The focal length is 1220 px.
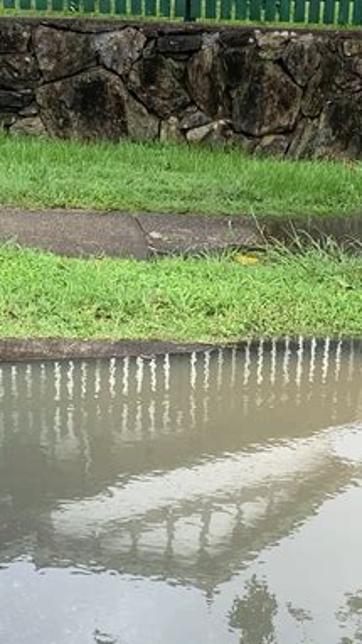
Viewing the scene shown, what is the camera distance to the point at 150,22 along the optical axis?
34.2 ft

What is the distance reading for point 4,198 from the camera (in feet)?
27.9

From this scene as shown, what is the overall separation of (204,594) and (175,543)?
354 mm

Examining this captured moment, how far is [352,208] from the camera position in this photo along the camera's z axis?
29.1ft

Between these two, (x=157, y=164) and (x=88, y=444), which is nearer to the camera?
(x=88, y=444)

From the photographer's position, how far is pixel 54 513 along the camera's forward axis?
418cm

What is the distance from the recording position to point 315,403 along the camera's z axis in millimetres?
5389

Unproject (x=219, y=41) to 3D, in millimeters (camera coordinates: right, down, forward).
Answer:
(322, -2331, 10468)

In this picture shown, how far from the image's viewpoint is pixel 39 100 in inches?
408

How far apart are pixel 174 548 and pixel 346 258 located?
378 cm

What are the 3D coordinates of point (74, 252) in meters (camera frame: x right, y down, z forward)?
(-0.64, -0.42, 7.40)

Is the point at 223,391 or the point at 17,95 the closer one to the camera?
the point at 223,391

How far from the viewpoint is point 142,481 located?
4.50m

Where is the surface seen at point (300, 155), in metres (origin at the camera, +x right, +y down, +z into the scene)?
(1.02, -1.41, 10.63)

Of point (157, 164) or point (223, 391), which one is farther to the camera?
point (157, 164)

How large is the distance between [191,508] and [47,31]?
6.79m

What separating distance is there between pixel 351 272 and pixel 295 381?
1730 millimetres

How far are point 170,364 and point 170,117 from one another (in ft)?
16.9

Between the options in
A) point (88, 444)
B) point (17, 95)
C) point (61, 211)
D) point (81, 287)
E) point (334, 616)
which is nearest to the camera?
point (334, 616)

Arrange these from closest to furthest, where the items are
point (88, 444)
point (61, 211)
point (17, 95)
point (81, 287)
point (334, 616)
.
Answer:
point (334, 616), point (88, 444), point (81, 287), point (61, 211), point (17, 95)

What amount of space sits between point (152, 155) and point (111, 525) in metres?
6.19

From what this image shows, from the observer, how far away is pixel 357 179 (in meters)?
9.57

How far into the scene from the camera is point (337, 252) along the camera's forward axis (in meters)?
7.65
